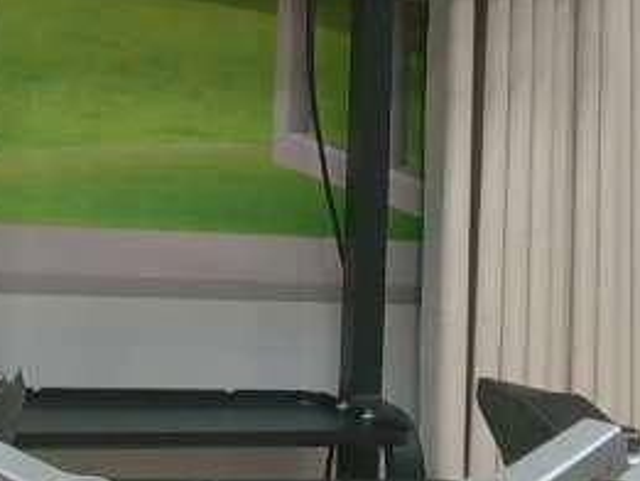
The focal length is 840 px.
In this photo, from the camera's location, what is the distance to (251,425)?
769 mm

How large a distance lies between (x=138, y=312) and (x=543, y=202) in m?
0.465

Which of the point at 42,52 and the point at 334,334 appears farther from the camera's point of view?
the point at 334,334

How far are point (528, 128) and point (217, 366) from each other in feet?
1.435

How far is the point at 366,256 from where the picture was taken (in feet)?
3.025

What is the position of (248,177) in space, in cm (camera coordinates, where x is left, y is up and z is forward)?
(8.4, 7.3, 96.1)

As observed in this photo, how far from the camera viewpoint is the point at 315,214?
3.241 ft

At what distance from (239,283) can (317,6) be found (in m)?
0.337

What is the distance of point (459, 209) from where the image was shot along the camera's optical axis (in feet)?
3.115

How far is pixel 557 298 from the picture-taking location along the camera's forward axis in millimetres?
980

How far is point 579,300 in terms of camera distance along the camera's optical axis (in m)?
0.987

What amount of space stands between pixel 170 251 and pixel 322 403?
0.762 ft

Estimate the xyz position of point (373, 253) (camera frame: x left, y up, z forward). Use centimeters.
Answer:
(-5.4, -1.2, 92.3)

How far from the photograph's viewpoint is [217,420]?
0.782 meters

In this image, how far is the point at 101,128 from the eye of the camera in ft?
2.973

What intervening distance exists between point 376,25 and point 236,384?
428 millimetres

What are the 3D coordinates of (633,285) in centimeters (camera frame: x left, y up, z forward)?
(-34.8, -4.8, 100.8)

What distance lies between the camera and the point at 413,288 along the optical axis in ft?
3.353

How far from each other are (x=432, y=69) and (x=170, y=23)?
306 millimetres

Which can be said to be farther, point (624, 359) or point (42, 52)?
point (624, 359)
